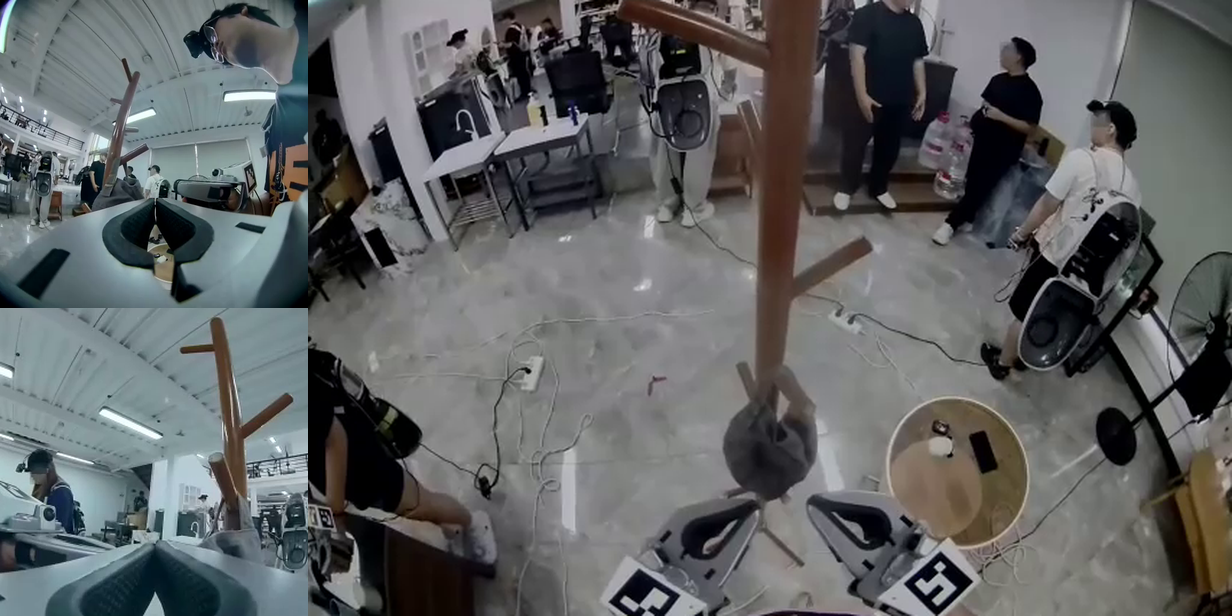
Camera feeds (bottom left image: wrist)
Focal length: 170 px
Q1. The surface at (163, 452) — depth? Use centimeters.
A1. 419cm

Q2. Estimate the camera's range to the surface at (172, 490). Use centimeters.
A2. 386cm

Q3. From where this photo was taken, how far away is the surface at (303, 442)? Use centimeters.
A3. 435cm

